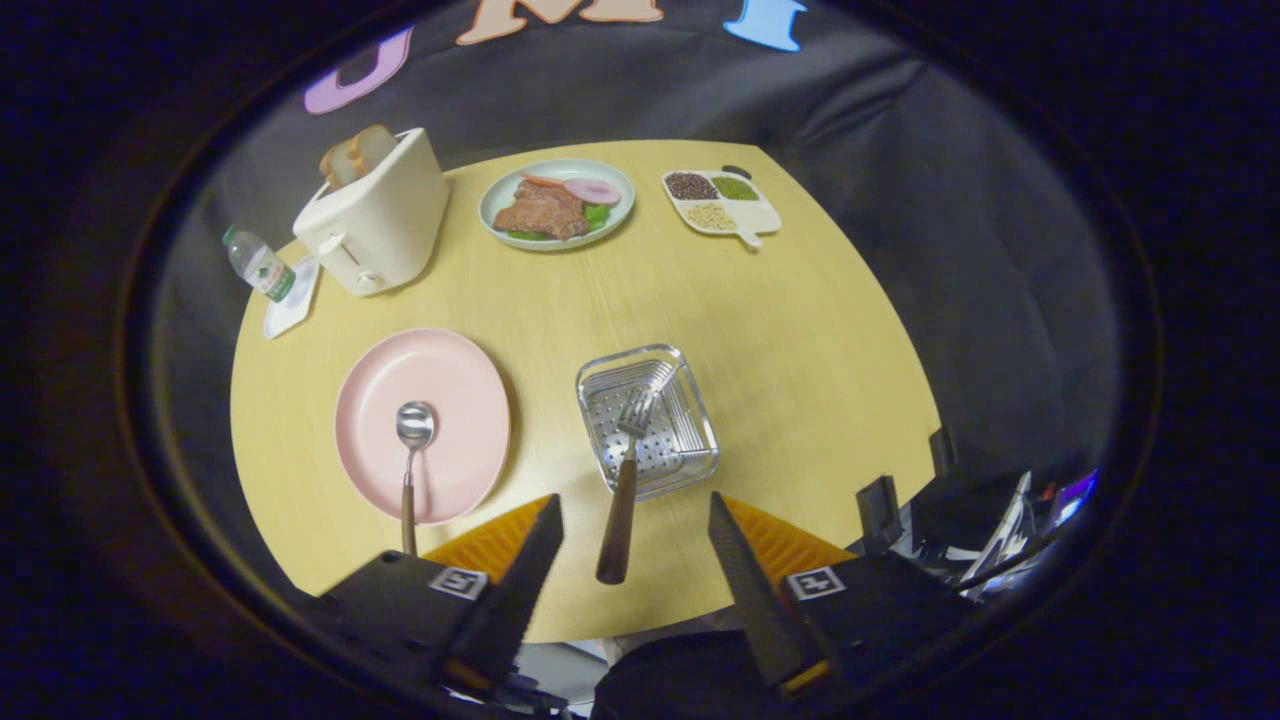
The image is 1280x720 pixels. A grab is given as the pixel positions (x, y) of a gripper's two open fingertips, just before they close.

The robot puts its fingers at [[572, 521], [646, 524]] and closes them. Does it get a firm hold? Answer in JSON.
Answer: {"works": false, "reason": "slips"}

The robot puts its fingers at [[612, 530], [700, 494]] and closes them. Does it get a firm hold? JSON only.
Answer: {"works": false, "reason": "finger_hits_object"}

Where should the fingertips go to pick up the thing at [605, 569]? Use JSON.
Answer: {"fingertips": [[574, 555], [647, 554]]}

